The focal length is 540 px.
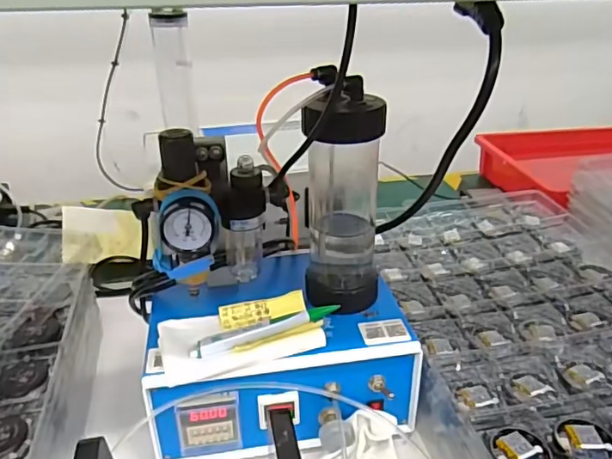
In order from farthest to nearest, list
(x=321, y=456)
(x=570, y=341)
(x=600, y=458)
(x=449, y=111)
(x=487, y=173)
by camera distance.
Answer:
1. (x=449, y=111)
2. (x=487, y=173)
3. (x=570, y=341)
4. (x=321, y=456)
5. (x=600, y=458)

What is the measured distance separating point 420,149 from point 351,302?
182.1 centimetres

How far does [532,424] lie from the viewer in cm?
43.1

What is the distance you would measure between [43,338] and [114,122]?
0.415 m

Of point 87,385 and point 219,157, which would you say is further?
point 87,385

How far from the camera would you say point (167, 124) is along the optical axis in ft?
2.519

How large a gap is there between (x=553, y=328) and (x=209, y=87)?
21.08 inches

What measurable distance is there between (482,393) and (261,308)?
208 mm

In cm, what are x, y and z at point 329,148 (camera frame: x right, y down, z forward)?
(2.0, -7.0, 46.4)

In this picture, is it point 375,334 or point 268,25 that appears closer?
point 375,334

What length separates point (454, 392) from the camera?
18.59 inches

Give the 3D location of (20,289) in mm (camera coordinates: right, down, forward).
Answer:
(-322, 67, 605)

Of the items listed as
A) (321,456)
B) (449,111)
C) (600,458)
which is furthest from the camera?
(449,111)

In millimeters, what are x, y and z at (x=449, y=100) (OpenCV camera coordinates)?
(544, -485, 2028)

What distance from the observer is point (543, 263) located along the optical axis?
65.0cm

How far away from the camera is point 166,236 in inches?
16.09

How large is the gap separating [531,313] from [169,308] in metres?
0.375

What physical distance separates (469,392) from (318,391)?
0.447ft

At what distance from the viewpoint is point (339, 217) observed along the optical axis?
1.567 feet

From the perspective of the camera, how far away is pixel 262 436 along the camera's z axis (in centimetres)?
45.5

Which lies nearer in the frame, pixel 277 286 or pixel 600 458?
pixel 600 458

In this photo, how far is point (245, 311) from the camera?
468 millimetres

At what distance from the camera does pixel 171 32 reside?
715mm
